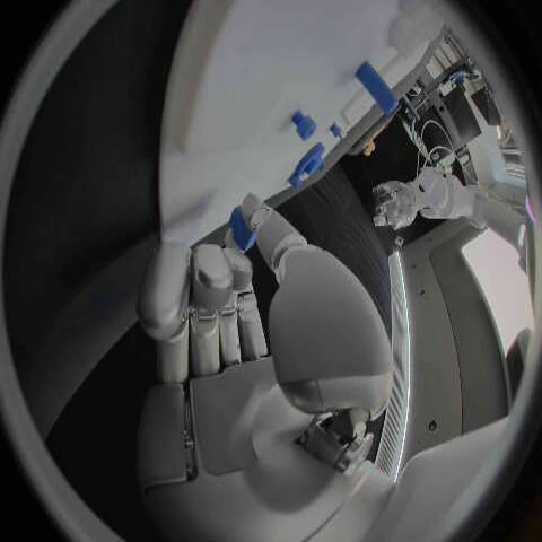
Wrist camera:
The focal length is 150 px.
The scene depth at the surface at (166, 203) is eight centimetres.
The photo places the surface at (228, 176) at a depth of eleven centimetres.
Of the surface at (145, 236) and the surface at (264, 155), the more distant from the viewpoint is the surface at (264, 155).
